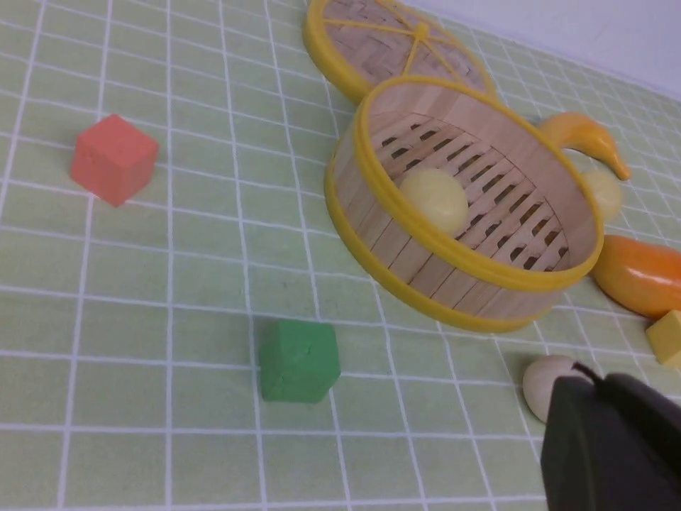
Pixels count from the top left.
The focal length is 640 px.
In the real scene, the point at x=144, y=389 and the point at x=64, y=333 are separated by 5 centimeters, point to point.
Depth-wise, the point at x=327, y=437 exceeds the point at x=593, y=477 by 28 centimeters.
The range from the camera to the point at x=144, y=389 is 34 centimeters.
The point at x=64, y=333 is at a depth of 34 centimeters.
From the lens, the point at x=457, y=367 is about 45 centimeters away.
